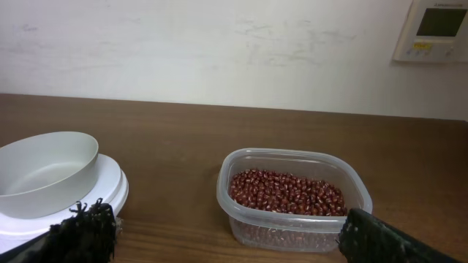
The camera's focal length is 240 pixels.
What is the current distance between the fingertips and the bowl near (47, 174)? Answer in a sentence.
It's 12.6 inches.
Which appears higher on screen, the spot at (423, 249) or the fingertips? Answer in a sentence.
The fingertips are higher in the 2D image.
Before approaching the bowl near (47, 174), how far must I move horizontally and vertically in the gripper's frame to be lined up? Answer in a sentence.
You'd move 9.5 inches to the left and 4.2 inches down.
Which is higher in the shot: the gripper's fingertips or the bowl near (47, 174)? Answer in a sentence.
The bowl near (47, 174) is higher in the shot.
